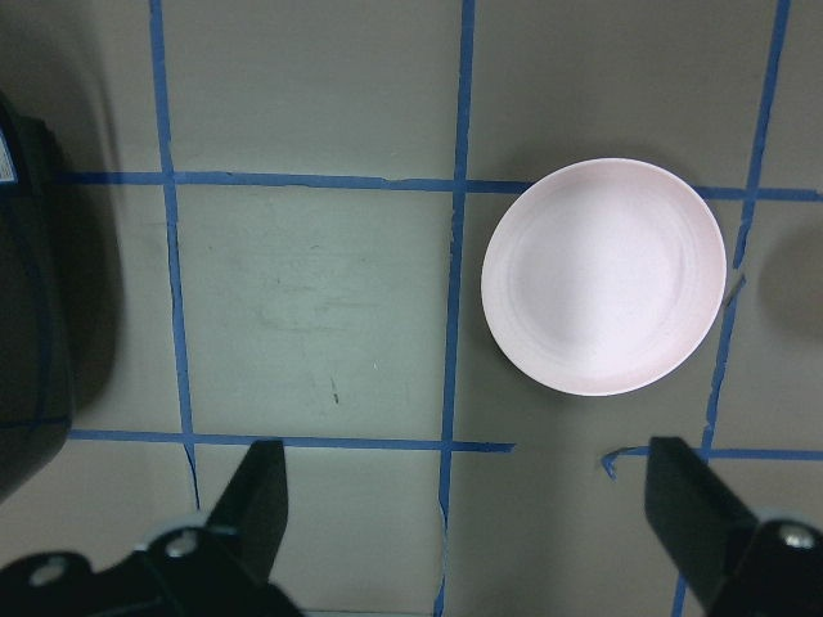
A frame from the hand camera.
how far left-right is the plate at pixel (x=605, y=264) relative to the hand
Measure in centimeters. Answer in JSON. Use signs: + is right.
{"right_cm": 13}
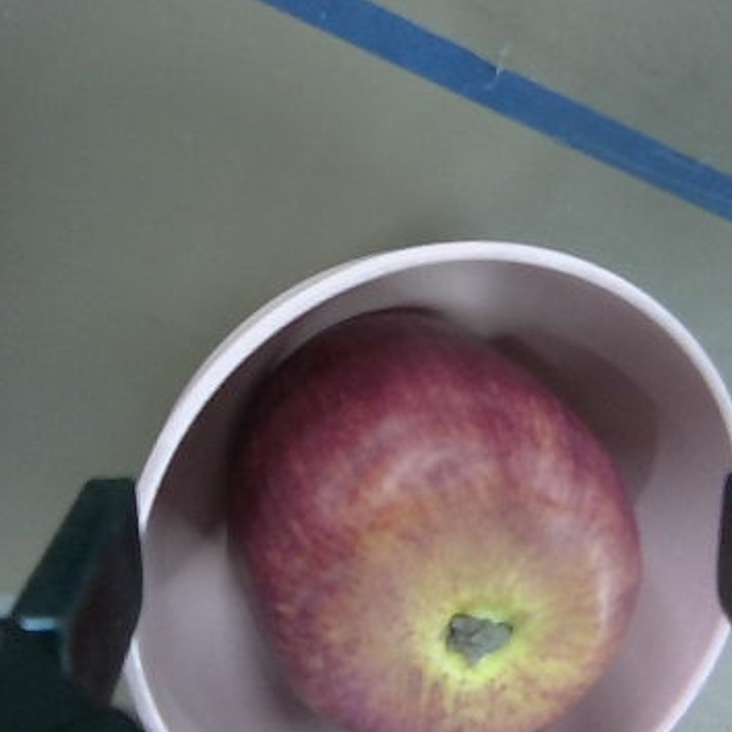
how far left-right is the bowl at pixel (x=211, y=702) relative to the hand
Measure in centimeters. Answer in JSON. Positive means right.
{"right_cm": -4}
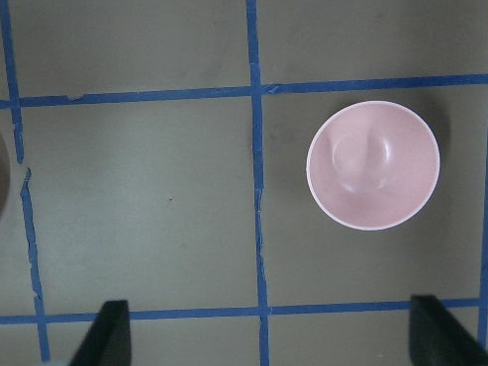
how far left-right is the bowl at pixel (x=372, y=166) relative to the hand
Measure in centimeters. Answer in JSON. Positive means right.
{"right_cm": 13}
